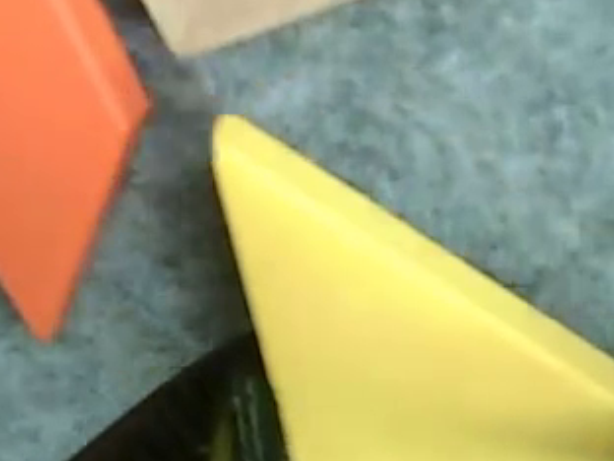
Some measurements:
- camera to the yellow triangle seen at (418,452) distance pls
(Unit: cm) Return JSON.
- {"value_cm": 11.0}
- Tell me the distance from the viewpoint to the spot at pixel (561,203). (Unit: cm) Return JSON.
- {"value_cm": 10.7}
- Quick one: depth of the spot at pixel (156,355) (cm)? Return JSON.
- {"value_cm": 12.7}
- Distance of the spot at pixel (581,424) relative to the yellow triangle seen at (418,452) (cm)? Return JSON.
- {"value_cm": 2.0}
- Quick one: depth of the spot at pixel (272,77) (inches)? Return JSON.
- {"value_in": 4.1}
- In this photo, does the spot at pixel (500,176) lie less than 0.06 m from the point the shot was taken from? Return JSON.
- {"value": false}
